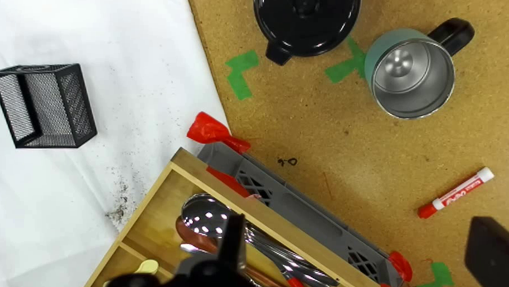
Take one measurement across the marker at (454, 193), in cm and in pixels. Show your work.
True size ~ 12.2 cm
Edge pixels: (418, 215), (491, 171)
Apparent size = sqrt((491 - 418)**2 + (215 - 171)**2) = 85 px
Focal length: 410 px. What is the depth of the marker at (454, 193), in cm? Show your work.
Distance from the camera = focal length * true size / apparent size = 410 * 12.2 / 85 = 58.8 cm
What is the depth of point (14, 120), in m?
0.599
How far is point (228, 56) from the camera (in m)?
0.576
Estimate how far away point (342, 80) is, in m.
0.572
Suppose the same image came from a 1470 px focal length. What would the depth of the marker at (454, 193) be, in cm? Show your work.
Distance from the camera = focal length * true size / apparent size = 1470 * 12.2 / 85 = 211.0 cm
